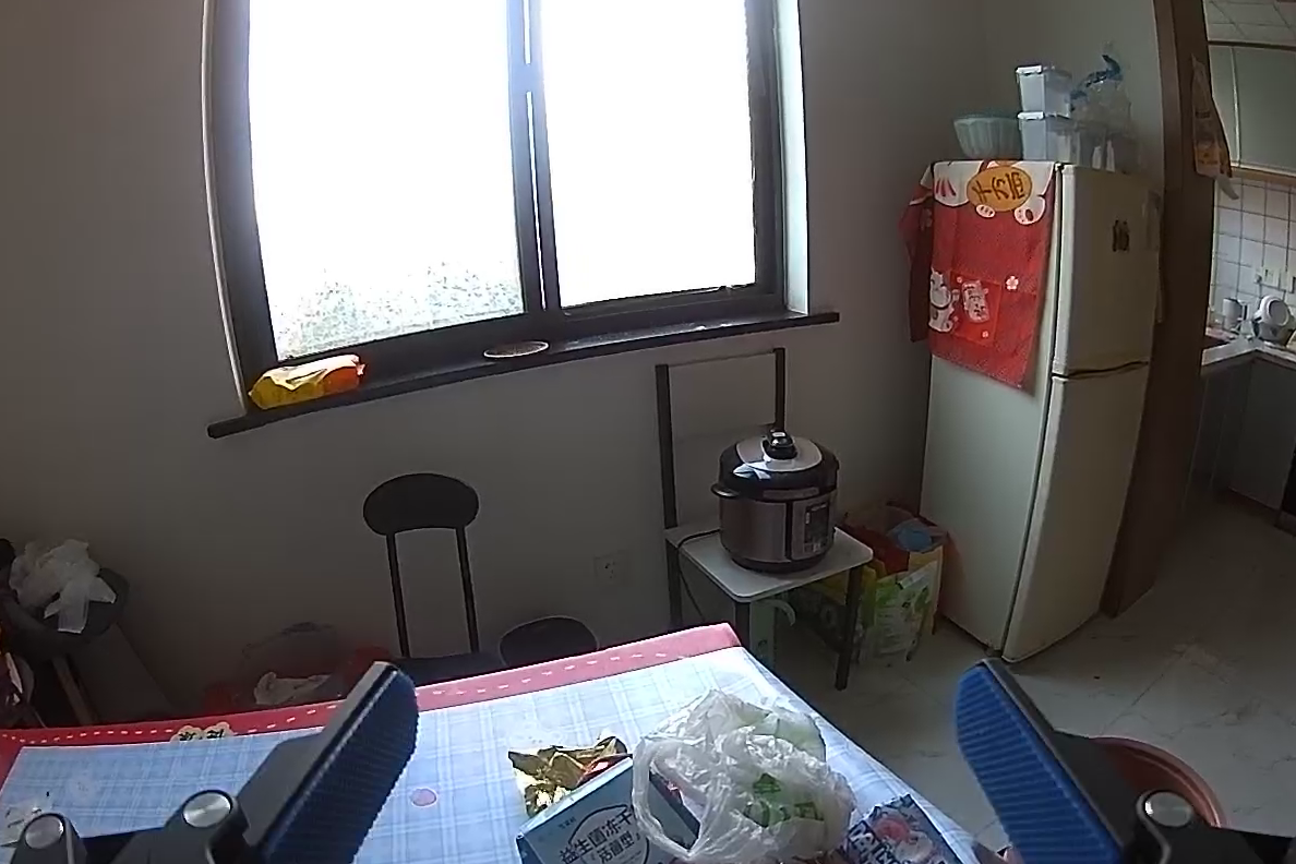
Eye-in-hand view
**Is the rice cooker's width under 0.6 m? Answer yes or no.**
yes

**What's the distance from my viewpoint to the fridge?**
It's roughly 1.58 m from the lens.

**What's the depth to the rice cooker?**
That's 1.42 m.

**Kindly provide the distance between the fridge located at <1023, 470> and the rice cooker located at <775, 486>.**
Roughly 0.70 m in a straight line.

